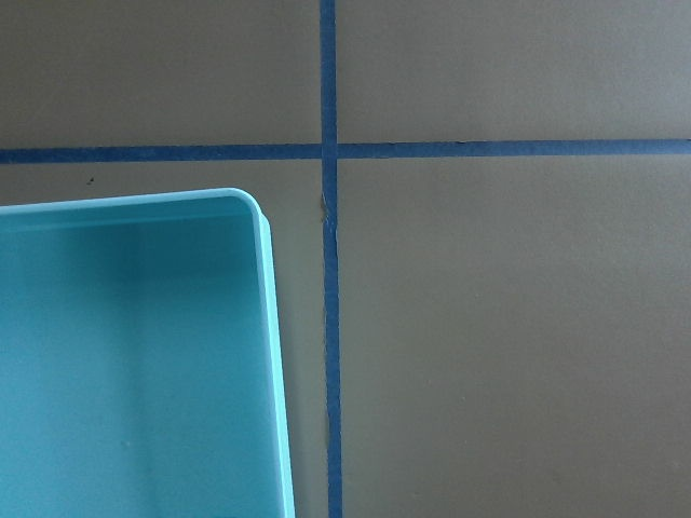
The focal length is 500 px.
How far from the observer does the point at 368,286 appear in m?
0.35

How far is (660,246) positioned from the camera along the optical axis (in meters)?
0.35

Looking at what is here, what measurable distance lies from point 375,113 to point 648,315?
9.53 inches

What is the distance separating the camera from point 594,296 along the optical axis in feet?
1.17

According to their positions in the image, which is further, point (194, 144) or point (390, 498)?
point (390, 498)

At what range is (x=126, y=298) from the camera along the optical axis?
0.34 metres

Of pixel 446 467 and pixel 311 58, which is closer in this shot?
pixel 311 58

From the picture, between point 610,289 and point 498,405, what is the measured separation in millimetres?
115

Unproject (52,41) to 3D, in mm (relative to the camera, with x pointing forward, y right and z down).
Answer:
(329, -195, -143)

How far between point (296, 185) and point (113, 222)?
0.13m

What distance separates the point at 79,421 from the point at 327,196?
233 millimetres

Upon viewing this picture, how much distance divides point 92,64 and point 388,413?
31.3 centimetres

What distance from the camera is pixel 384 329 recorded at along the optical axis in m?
0.35

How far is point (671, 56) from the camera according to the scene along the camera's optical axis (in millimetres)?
343

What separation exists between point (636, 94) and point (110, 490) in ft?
1.51

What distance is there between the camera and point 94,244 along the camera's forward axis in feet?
1.11

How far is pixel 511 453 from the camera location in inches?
14.27

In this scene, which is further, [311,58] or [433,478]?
[433,478]

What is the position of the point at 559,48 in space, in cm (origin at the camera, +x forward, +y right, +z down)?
(34.0, 14.5, -14.3)

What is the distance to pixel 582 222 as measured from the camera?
0.35 m

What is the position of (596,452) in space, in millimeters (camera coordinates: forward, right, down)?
(364, 183, 143)
